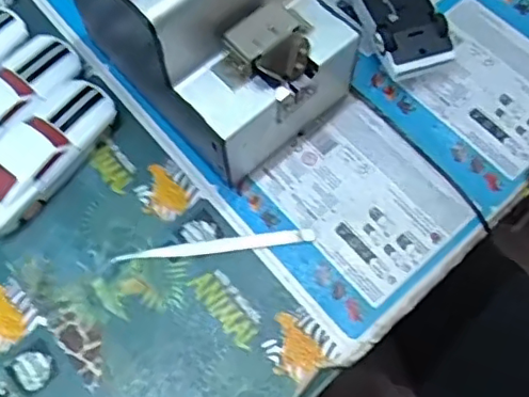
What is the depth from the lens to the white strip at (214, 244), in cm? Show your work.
Edge pixels: (112, 259), (314, 234)
True size parallel to the image plane ≈ 14.3 cm
Size in the image = √((314 − 112)² + (259 − 234)²) = 204 px
Focal length ≈ 610 px
Depth = focal length × true size ÷ size in the image = 610 × 14.3 ÷ 204 = 42.8 cm
